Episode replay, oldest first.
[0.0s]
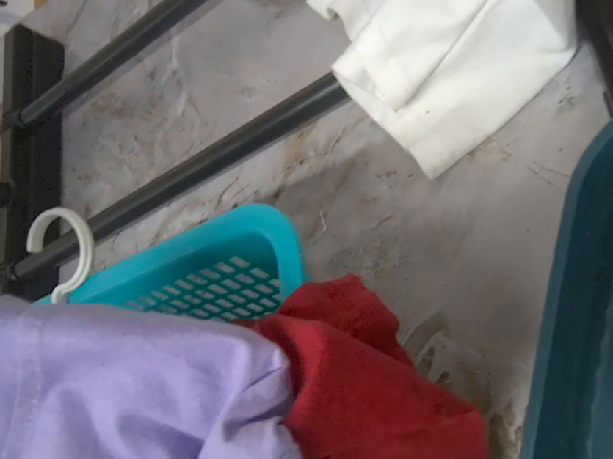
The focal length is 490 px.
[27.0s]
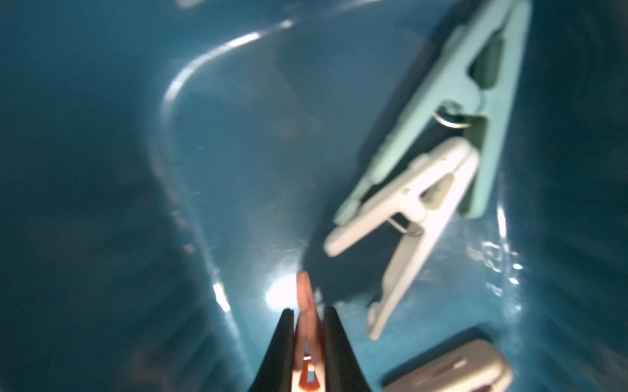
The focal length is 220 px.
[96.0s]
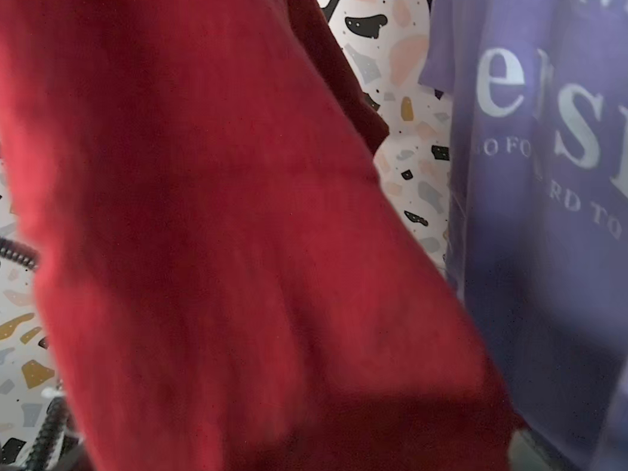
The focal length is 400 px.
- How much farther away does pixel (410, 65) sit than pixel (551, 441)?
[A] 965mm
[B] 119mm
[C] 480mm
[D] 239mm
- [D]
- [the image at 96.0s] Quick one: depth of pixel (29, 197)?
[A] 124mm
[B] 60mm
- [B]
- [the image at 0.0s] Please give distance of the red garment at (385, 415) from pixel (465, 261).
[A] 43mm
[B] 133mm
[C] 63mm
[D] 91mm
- [B]
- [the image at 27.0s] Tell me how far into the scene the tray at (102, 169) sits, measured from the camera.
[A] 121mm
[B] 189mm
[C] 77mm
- [C]
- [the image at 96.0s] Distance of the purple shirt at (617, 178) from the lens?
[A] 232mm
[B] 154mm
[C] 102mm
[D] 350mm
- [B]
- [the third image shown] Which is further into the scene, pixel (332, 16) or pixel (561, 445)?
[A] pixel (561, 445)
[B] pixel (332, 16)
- [B]
